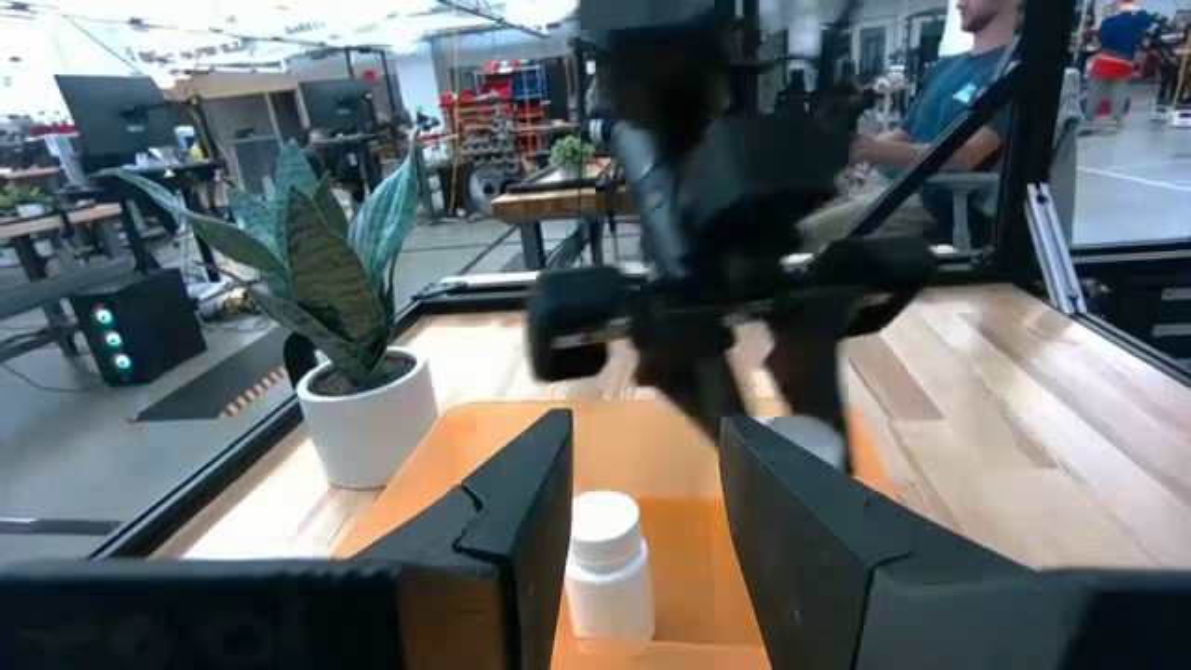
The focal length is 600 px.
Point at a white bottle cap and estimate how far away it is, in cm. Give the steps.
Position in the image: (605, 514)
Edge pixels: (605, 492), (605, 564)
Size in the image = 564 - 492 = 72 px
True size: about 3.5 cm
Distance from the camera = focal length * true size / size in the image = 600 * 3.5 / 72 = 29.2 cm
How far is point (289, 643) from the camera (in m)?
0.036
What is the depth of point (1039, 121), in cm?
62.9
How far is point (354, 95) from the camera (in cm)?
465.2
